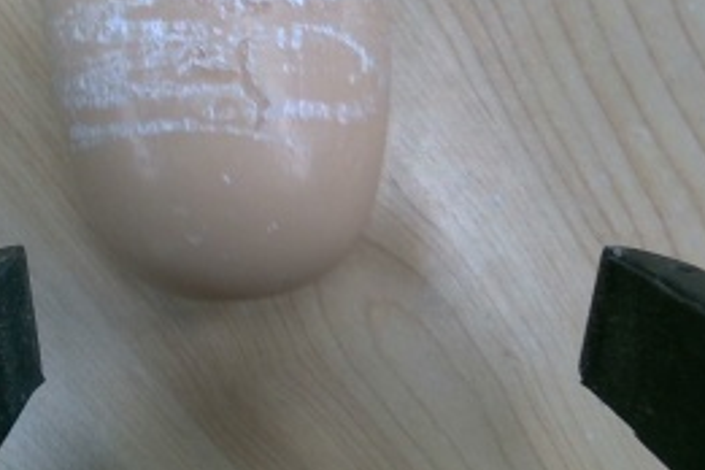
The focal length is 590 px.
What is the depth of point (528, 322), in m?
0.131
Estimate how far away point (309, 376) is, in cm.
12.8
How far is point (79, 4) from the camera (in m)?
0.089
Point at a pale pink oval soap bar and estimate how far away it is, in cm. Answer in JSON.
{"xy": [220, 22], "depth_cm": 8.8}
